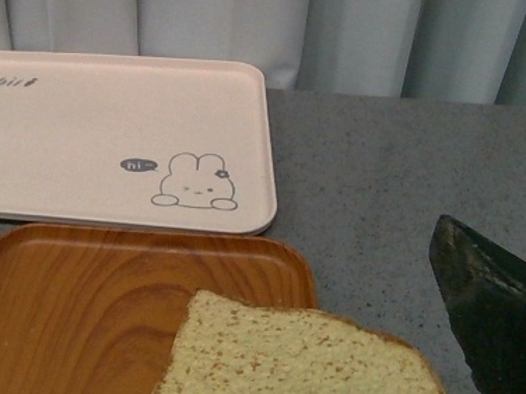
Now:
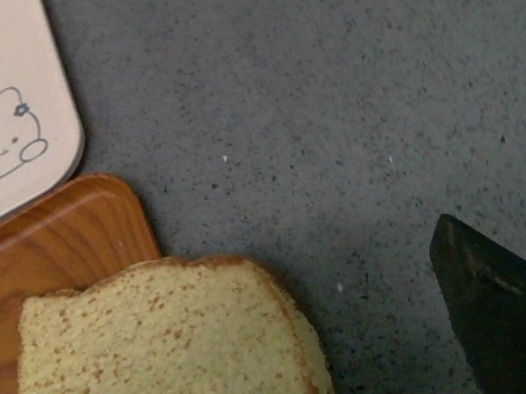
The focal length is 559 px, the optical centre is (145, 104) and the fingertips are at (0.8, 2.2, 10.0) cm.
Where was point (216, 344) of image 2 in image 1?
[372, 389]
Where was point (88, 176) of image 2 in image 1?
[274, 242]
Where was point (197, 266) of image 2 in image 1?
[371, 333]
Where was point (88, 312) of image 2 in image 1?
[259, 321]
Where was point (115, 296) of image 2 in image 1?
[288, 322]
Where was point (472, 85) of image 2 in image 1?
out of view
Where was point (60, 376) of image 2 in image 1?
[218, 352]
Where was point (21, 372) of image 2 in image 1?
[181, 334]
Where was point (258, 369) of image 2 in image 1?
out of view
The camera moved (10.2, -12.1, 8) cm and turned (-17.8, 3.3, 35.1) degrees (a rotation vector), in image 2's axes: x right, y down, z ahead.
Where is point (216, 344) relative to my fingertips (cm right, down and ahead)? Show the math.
Same point in image 1: (372, 389)
Lens distortion: small
With the camera's turn undone = (372, 389) rotated by (17.8, -3.3, -35.1) degrees = (386, 48)
Parallax in y = 48 - 344 = -296 px
Pixels from centre = 48 - 104 = -56 px
Depth = (focal length * move down - pixels from centre * move ahead) / parallax = (559 * (-12.1) - (-56) * 8) / (-296) = (-6763.9 - (-448)) / (-296) = -6315.9 / (-296) = 21.3 cm
Right of the camera = (x - centre x) * depth / focal length = (216 - 145) * 21.3 / 559 = 2.7 cm
Down from the camera = (y - centre y) * depth / focal length = (344 - 104) * 21.3 / 559 = 9.1 cm
From the fingertips = (right, down, depth) - fingertips = (2.7, 9.1, 21.3) - (0.8, 2.2, 10.0) = (1.9, 6.9, 11.3) cm
Between the fingers? no
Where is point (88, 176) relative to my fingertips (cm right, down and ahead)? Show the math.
Same point in image 1: (274, 242)
Lens distortion: small
With the camera's turn undone = (274, 242) rotated by (17.8, -3.3, -35.1) degrees = (245, -12)
Parallax in y = -12 - 176 = -188 px
Pixels from centre = -12 - 104 = -116 px
Depth = (focal length * move down - pixels from centre * move ahead) / parallax = (559 * (-12.1) - (-116) * 8) / (-188) = (-6763.9 - (-928)) / (-188) = -5835.9 / (-188) = 31.0 cm
Right of the camera = (x - centre x) * depth / focal length = (88 - 145) * 31.0 / 559 = -3.2 cm
Down from the camera = (y - centre y) * depth / focal length = (176 - 104) * 31.0 / 559 = 4.0 cm
From the fingertips = (right, down, depth) - fingertips = (-3.2, 4.0, 31.0) - (0.8, 2.2, 10.0) = (-4.0, 1.8, 21.0) cm
Between the fingers? no
